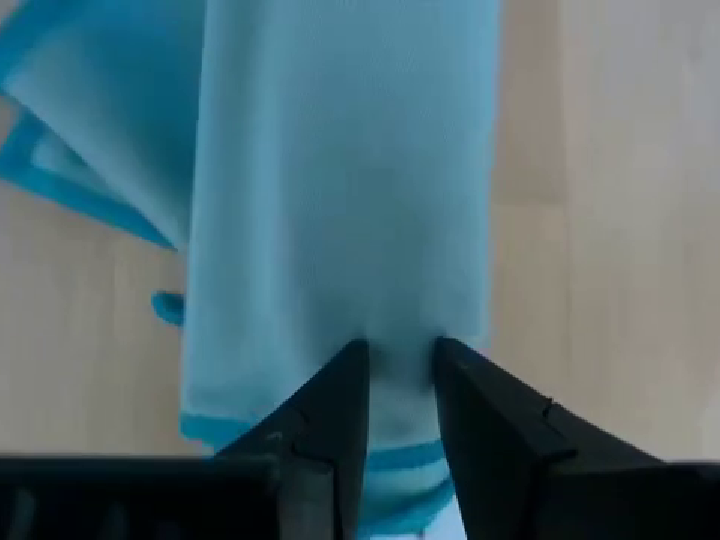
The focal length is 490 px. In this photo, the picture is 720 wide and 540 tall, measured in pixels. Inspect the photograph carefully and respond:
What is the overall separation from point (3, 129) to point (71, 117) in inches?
0.95

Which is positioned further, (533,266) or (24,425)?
(533,266)

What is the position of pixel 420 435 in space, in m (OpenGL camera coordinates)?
(0.014, -0.038, -0.112)

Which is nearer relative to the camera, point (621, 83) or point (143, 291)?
point (143, 291)

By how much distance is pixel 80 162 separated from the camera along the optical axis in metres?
0.13

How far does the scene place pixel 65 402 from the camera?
127 millimetres

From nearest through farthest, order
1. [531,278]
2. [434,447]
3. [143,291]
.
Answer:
[434,447] → [143,291] → [531,278]

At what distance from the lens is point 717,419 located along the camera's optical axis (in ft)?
0.56

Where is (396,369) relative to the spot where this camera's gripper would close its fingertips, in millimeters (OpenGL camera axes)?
(0, -3, -2)

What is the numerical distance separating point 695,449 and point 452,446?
13.6 centimetres

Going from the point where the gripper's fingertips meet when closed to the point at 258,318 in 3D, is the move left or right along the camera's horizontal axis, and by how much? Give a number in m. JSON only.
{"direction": "left", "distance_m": 0.032}

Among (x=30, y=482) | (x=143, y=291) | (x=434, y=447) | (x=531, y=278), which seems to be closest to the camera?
(x=30, y=482)

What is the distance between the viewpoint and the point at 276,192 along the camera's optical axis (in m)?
0.11

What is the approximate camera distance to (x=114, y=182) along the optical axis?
0.13m

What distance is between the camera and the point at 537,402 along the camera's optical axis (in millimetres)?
73

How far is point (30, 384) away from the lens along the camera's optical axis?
0.413ft

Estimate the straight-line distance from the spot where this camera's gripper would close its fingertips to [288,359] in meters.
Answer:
0.03

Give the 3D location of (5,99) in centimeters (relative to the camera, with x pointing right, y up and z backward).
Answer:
(-9.9, 4.8, -13.3)

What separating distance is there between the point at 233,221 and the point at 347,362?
0.05 metres

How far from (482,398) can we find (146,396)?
9.8 cm

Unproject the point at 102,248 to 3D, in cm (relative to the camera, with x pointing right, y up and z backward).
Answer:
(-7.2, 0.6, -13.4)

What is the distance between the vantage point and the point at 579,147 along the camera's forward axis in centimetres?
17.2

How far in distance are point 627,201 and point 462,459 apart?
13.6cm

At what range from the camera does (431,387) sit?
0.10 m

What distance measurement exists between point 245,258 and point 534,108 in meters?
0.12

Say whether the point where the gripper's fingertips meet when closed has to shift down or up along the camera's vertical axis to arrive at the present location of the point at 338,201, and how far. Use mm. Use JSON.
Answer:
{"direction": "up", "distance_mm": 36}
